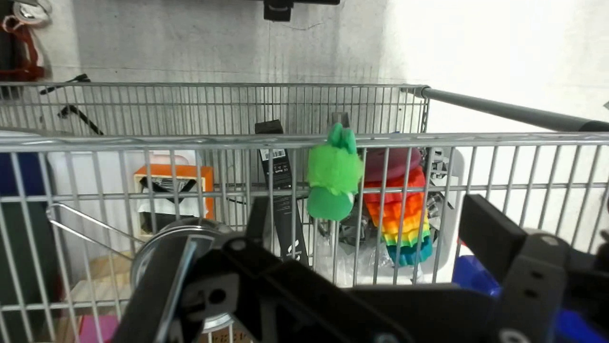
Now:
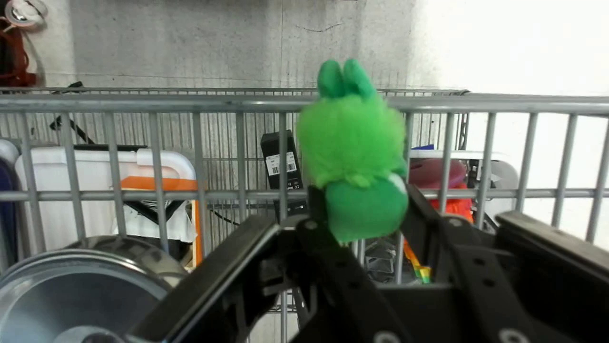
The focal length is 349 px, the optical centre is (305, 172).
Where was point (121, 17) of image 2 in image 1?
[121, 15]
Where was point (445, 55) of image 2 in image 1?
[412, 51]
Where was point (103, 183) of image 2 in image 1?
[124, 169]
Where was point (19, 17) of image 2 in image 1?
[26, 15]
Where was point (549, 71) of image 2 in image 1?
[499, 66]
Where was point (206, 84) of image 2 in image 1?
[201, 76]
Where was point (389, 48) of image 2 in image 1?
[364, 45]
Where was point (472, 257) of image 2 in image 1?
on the gripper
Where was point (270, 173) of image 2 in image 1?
[263, 158]
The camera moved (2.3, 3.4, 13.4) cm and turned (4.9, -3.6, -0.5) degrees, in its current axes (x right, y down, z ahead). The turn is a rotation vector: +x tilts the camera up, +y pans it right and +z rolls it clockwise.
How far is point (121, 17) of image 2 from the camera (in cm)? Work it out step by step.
In image 1: (121, 15)
Lens distortion: small
Without the rotation = (121, 15) rotated by (-4.9, 3.6, 0.5) degrees = (155, 52)
Shift in y = 52 - 17 = 35 px
Pixels from centre = 52 - 172 = -120 px
Depth = (focal length × move down - pixels from centre × move ahead) / shift = (349 × 3.4 - (-120) × 13.4) / 35 = (1186.6 - (-1608)) / 35 = 2794.6 / 35 = 79.8 cm
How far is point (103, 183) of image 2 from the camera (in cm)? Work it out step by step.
In image 1: (124, 169)
Lens distortion: small
Without the rotation = (124, 169) rotated by (-4.9, 3.6, 0.5) degrees = (150, 197)
Shift in x = 150 - 103 = 47 px
Pixels from centre = 150 - 305 = -155 px
Depth = (focal length × move right - pixels from centre × move ahead) / shift = (349 × 2.3 - (-155) × 13.4) / 47 = (802.7 - (-2077)) / 47 = 2879.7 / 47 = 61.3 cm
